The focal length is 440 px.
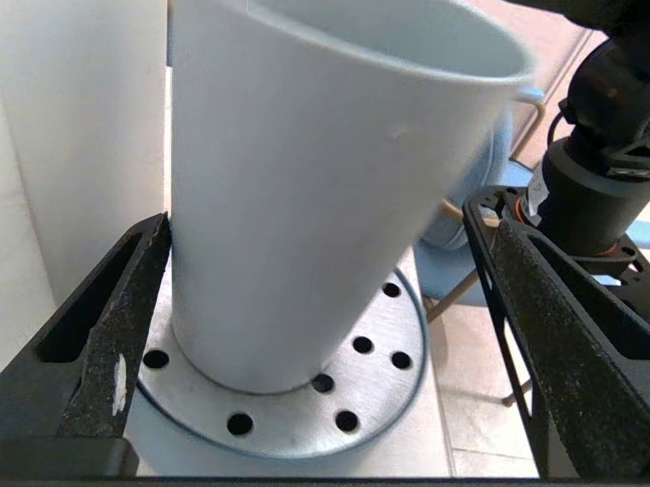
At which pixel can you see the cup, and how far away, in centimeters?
[325, 189], 8.3 centimeters

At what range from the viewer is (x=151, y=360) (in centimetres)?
14.6

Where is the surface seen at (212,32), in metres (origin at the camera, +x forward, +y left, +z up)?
(0.074, 0.019, 0.036)

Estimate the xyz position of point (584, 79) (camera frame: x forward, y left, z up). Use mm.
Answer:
(330, -186, 118)

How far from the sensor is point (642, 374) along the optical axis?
0.253ft

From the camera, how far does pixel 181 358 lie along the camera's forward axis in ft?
0.481

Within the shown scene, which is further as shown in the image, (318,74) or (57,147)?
(57,147)

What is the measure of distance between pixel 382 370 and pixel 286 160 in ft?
0.342

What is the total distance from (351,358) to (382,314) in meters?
0.026

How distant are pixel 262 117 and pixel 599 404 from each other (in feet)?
0.256

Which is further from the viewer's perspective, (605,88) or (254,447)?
(605,88)

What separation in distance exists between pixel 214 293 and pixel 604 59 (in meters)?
0.328

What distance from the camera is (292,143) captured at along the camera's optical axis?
0.077 meters

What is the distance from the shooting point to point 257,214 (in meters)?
0.090

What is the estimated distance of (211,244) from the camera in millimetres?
103

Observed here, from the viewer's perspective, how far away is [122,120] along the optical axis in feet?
0.403

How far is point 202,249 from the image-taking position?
0.106m

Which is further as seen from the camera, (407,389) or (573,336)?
(407,389)
